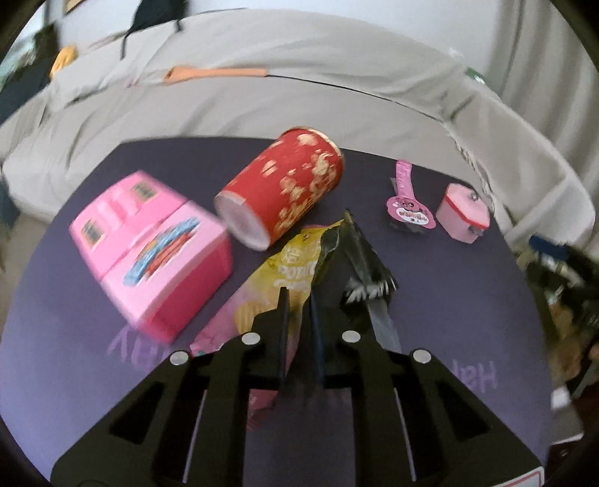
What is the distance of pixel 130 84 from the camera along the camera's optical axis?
0.657m

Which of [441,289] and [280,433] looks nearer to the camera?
[280,433]

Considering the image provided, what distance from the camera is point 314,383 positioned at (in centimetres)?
11.3

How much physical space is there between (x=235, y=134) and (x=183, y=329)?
329 millimetres

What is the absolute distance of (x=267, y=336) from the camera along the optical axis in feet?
0.265

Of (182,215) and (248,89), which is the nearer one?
(182,215)

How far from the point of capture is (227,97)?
455 mm

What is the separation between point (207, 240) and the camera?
4.51 inches

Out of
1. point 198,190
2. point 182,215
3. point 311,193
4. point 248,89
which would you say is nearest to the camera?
point 182,215

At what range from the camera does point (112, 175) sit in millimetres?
213

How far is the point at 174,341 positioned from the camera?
116mm

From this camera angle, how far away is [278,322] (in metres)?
0.089

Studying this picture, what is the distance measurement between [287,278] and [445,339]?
0.424 ft

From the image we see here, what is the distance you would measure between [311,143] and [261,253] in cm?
8.8

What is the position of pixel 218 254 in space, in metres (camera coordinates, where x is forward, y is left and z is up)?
(0.124, 0.044, -0.008)

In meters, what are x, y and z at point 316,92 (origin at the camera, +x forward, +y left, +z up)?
(0.533, -0.052, 0.399)

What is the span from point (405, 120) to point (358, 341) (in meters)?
0.626

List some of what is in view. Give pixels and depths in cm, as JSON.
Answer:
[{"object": "crumpled yellow chip bag", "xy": [284, 269], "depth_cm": 13.9}, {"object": "purple table", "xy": [449, 337], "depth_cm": 13.7}, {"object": "pink box", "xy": [149, 247], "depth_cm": 10.4}, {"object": "red cup", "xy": [284, 187], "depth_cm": 14.1}]
